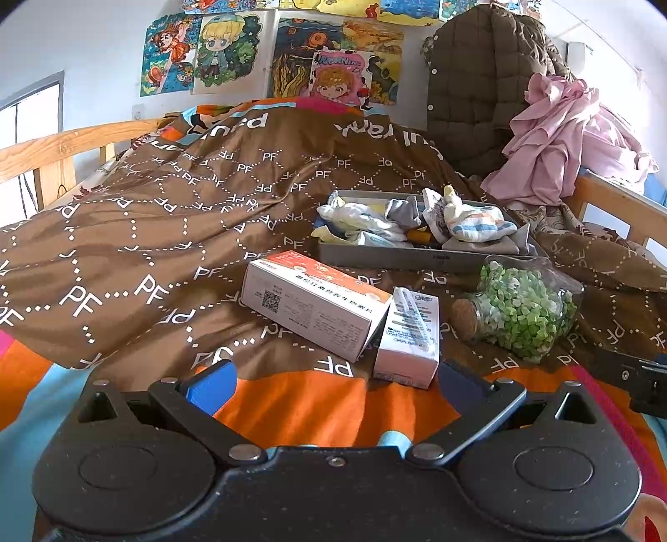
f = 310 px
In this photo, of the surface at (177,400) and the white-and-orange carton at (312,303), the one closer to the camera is the surface at (177,400).
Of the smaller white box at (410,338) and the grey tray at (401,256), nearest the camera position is the smaller white box.
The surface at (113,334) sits 210mm from the camera.
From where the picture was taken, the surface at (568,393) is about 77mm away.
